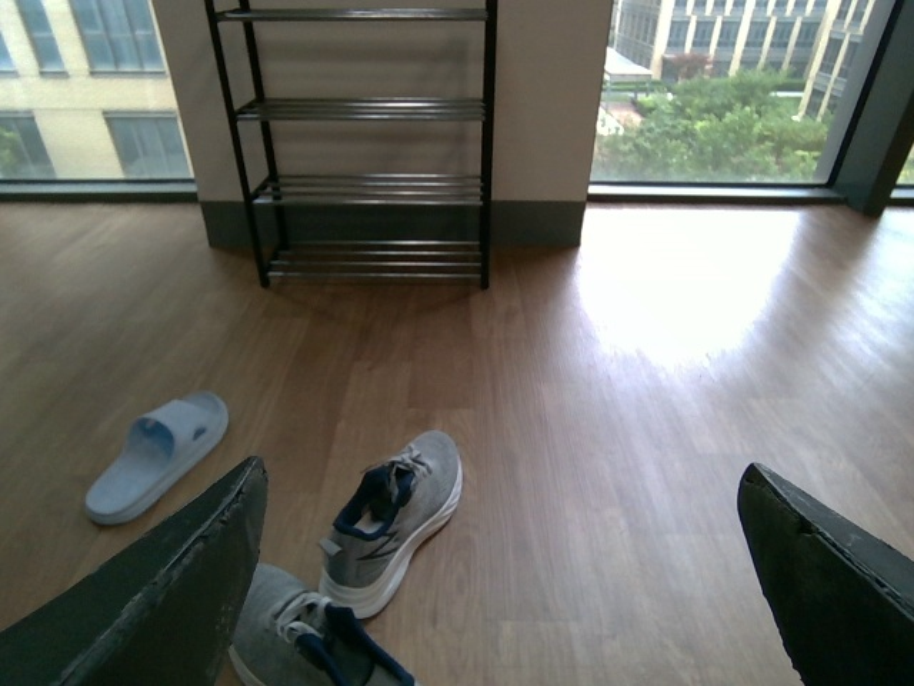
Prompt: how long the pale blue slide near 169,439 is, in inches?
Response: I make the pale blue slide near 169,439 about 8.8 in.

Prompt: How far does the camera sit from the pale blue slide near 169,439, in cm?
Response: Estimated at 77.1 cm.

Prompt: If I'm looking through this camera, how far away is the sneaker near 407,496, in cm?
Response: Close to 64.0 cm.

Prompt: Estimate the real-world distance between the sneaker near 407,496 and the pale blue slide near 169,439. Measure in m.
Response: My estimate is 0.364 m.

